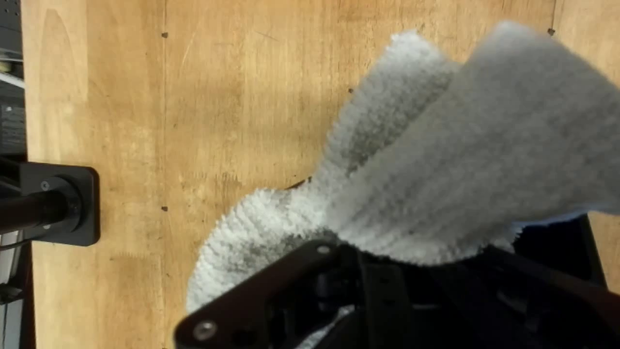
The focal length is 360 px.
Q1. What distance is the spot at pixel 102,325 from the camera at in centimeters?
A1. approx. 36.4 centimetres

Q2. How far is the spot at pixel 216,59 from where the picture was taken in centimeters?
A2. approx. 30.9 centimetres

Q3. So how far away from us is the spot at pixel 572,27 in this picture in centimeters?
A3. approx. 25.4 centimetres

Q4. What is the distance between the camera and the spot at pixel 137,267 in centimeters?
A4. approx. 34.9 centimetres

Q5. The spot at pixel 387,27 vs the spot at pixel 177,135, which is nearer the lens?
A5. the spot at pixel 387,27

